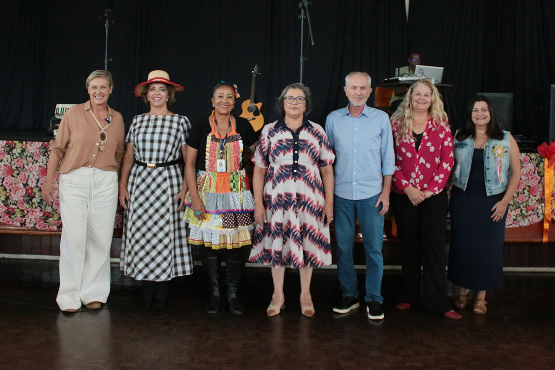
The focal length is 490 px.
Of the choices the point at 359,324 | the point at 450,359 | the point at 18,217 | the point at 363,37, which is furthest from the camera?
the point at 363,37

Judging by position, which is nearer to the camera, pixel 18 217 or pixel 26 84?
pixel 18 217

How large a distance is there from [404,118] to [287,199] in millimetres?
912

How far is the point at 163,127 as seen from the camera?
2998 mm

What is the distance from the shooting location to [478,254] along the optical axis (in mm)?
3131

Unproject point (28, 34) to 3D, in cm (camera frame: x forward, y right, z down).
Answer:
(747, -383, -231)

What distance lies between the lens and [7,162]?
365 cm

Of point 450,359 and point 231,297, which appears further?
point 231,297

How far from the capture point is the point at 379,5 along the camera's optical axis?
7.12m

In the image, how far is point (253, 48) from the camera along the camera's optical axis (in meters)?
7.25

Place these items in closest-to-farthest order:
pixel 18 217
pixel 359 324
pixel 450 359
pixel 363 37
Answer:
pixel 450 359
pixel 359 324
pixel 18 217
pixel 363 37

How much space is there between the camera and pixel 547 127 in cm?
422

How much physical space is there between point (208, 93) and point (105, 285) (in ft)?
15.1

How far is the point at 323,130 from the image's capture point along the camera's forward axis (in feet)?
9.70

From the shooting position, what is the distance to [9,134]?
20.8 ft

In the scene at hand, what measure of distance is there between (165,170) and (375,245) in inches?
54.9

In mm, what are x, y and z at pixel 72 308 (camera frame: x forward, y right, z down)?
(3055, -1293, 779)

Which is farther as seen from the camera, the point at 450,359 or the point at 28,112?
the point at 28,112

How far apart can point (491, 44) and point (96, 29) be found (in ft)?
19.2

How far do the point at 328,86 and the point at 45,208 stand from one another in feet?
15.2

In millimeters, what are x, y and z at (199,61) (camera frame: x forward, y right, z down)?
(7297, -1177, -1855)

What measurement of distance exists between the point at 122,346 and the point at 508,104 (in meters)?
4.08

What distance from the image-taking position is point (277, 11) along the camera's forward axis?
7195mm
